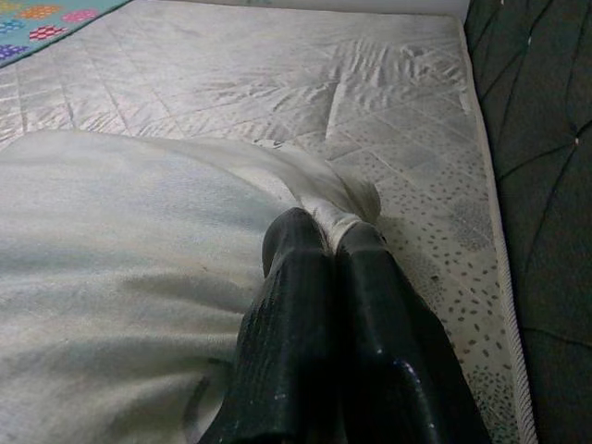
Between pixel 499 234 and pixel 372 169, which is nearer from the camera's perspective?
pixel 499 234

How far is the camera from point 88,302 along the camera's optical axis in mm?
82

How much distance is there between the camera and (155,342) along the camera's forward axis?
0.253ft

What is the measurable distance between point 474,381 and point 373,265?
0.427 metres

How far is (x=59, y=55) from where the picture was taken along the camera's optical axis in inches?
41.15

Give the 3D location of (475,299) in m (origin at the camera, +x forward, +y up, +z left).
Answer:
(0.487, -0.106, -0.231)

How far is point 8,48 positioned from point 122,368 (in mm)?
1378

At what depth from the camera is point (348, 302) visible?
6.6 cm

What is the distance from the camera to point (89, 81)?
933 millimetres

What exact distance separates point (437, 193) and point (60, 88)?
35.72 inches

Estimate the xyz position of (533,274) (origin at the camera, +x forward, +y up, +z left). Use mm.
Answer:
(459, -70, -288)

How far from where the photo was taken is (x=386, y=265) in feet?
0.231

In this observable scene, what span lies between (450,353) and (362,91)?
0.888 meters

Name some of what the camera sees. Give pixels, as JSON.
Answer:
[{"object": "cloth", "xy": [342, 208]}]

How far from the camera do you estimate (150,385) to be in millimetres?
73

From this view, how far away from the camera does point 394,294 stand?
0.207 ft

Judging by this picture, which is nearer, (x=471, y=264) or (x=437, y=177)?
(x=471, y=264)

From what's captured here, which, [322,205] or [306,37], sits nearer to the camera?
[322,205]
